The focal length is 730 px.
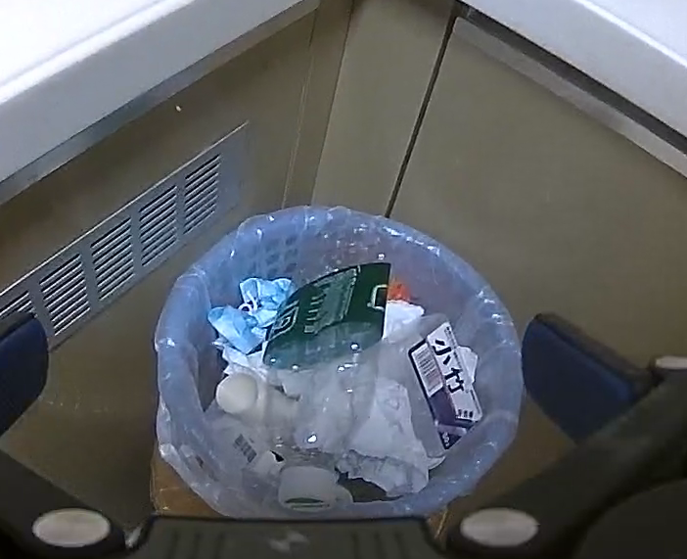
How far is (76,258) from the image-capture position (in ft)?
1.136

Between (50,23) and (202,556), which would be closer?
(202,556)

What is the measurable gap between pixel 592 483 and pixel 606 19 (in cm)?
28.8

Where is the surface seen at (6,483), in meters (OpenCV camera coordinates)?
(-0.034, 0.022, 0.068)

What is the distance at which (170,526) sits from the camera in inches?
2.55

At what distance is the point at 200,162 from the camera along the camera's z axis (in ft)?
1.285

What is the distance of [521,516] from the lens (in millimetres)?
67

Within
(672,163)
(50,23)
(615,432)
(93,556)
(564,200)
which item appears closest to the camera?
(93,556)

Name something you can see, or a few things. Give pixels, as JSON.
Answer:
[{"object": "pale blue bag", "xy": [176, 346]}, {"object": "green wrapper", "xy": [331, 313]}]

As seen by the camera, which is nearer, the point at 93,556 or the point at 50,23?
the point at 93,556

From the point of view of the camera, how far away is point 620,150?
0.359 metres

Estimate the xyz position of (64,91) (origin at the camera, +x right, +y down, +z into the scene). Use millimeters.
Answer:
(-96, -62, 231)

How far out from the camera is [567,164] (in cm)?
38.8

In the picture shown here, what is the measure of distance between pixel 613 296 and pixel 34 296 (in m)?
0.326

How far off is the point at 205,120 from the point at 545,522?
1.098 feet

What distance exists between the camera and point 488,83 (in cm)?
38.7

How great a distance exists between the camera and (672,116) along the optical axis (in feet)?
1.034
